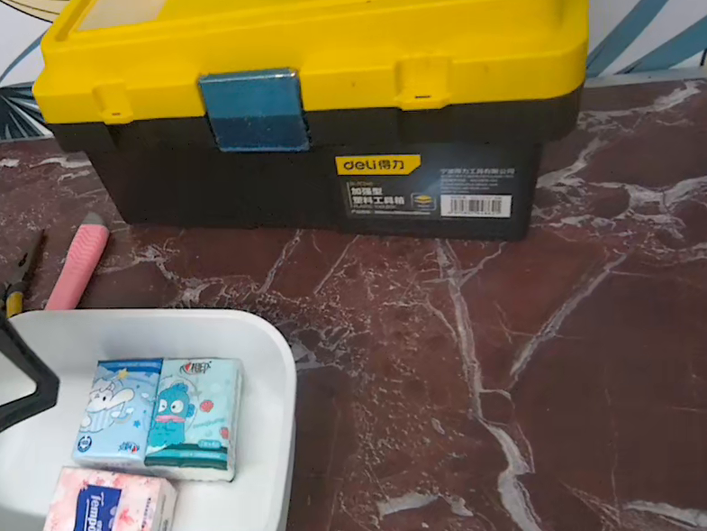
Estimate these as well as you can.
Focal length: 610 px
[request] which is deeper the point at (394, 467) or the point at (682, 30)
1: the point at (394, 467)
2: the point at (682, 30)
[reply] 2
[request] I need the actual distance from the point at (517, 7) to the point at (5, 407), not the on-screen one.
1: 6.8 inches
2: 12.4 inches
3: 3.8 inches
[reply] 2
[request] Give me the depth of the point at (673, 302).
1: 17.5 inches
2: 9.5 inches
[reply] 1
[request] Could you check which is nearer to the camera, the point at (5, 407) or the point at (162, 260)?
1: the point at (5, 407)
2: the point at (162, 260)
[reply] 1
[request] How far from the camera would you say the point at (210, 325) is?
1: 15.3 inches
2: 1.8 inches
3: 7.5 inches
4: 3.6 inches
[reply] 1
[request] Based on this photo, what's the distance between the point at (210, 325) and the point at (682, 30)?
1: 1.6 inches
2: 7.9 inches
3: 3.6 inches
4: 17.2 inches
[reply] 4
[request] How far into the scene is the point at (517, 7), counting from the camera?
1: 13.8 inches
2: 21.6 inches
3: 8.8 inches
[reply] 1
